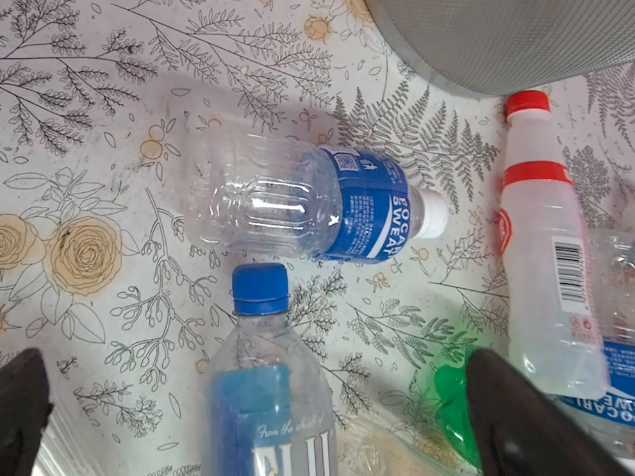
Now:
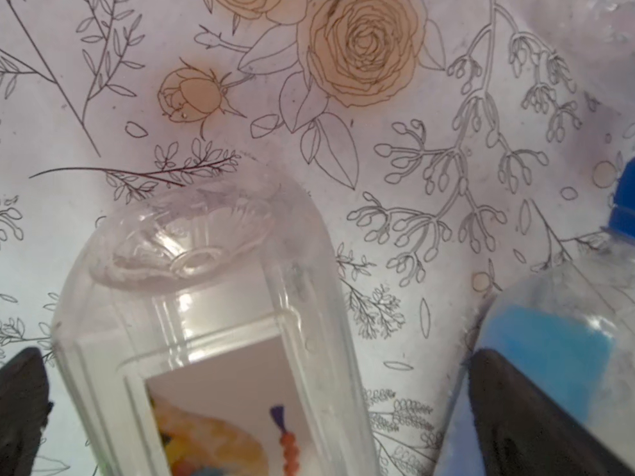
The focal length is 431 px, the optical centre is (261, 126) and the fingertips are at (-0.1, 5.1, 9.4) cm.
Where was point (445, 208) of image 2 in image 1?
[165, 330]
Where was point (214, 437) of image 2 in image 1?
out of view
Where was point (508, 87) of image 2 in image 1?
[179, 248]
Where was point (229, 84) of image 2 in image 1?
[5, 311]
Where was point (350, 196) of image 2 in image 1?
[103, 348]
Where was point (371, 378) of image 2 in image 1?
[153, 463]
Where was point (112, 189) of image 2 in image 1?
out of view
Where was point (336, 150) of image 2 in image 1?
[86, 324]
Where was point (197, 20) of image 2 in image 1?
out of view
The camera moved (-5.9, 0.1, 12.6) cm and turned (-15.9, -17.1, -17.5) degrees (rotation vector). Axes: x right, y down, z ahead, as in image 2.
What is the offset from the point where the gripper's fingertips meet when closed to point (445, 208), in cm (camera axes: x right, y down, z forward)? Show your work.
Match in image 1: (165, 330)
Lens distortion: small
With the camera's turn undone = (165, 330) rotated by (15.9, 17.1, 17.5) degrees = (263, 179)
Disparity in x = 263 - 445 = -182 px
Pixels from centre = 263 - 261 = 2 px
Depth = (focal length * move right - pixels from centre * move ahead) / disparity = (431 * (-5.9) - 2 * 12.6) / (-182) = (-2542.9 - 25.2) / (-182) = -2568.1 / (-182) = 14.1 cm
Right of the camera ≈ 6.0 cm
Down from the camera ≈ 2.5 cm
Offset = (right, down, depth) - fingertips = (6.0, 2.5, 14.1) - (-0.1, 5.1, 9.4) = (6.1, -2.6, 4.7) cm
Is that point where the fingertips would close? no
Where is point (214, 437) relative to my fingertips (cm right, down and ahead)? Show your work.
Match in image 1: out of view, so can't triangulate
Depth ≈ 8.1 cm
Right of the camera ≈ -0.9 cm
Down from the camera ≈ 5.4 cm
Offset = (right, down, depth) - fingertips = (-0.9, 5.4, 8.1) - (-0.1, 5.1, 9.4) = (-0.8, 0.3, -1.3) cm
Is that point where the fingertips would close? yes
